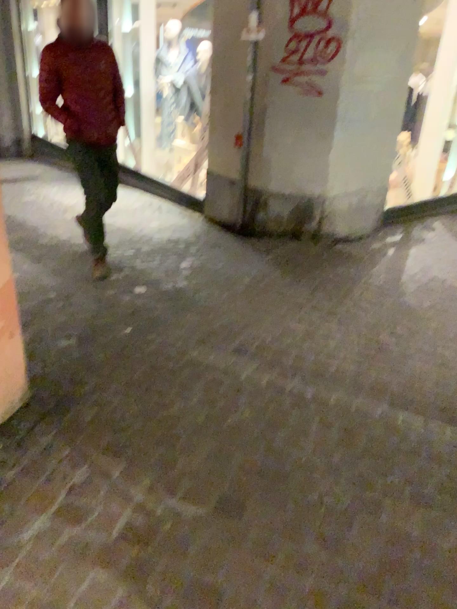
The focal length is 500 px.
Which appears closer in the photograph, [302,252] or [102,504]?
[102,504]

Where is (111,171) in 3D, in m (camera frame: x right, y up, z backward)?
(-0.87, 0.95, -3.73)

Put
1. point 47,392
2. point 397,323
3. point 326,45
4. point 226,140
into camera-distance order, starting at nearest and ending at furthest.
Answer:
point 47,392 → point 397,323 → point 326,45 → point 226,140

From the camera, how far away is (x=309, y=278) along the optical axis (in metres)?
3.76

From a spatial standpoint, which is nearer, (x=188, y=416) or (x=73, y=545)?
(x=73, y=545)

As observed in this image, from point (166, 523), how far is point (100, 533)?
203mm

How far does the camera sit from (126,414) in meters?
2.06

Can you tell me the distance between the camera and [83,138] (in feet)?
11.4

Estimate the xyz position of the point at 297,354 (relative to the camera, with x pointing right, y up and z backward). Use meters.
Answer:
(0.38, -0.31, -2.68)

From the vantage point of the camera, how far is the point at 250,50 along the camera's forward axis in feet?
14.3

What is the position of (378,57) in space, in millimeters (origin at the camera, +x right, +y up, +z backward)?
(1275, 2036, -4203)

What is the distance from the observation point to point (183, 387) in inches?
90.0

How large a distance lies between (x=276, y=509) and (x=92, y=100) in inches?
114

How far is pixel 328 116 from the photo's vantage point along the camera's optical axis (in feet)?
13.6

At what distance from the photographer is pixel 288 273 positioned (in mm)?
3812

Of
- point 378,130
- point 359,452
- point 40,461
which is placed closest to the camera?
point 40,461

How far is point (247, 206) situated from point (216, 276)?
1386mm

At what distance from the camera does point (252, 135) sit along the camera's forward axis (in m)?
4.57

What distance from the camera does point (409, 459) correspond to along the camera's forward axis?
1.96 meters

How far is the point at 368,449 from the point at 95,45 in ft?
10.1

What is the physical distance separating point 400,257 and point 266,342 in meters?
2.21

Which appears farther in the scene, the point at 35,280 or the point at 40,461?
the point at 35,280

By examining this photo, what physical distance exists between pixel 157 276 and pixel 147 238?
104 centimetres
